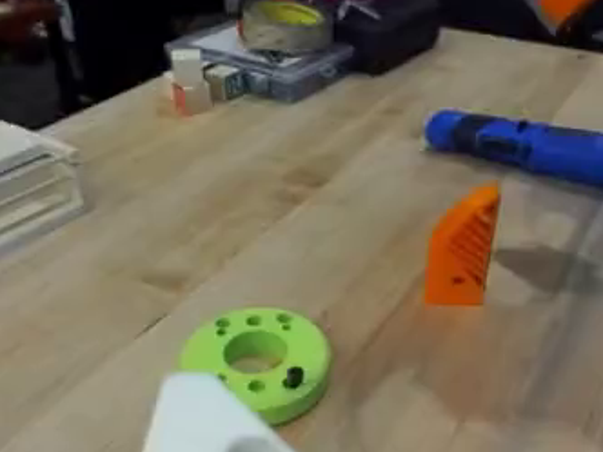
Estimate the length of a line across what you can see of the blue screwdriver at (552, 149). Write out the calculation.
Actual size ≈ 4.1 cm
Edge pixels: (548, 174), (556, 127)
Size in pixels = √((556 − 548)² + (174 − 127)²) = 48 px
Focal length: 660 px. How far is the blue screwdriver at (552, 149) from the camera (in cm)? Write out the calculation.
Depth = focal length × actual size ÷ size in pixels = 660 × 4.1 ÷ 48 = 56.4 cm
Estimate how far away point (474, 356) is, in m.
0.42
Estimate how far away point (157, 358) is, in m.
0.41
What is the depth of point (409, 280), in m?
0.48
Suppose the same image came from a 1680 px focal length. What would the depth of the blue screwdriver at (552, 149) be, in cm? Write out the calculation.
Depth = focal length × actual size ÷ size in pixels = 1680 × 4.1 ÷ 48 = 143.5 cm
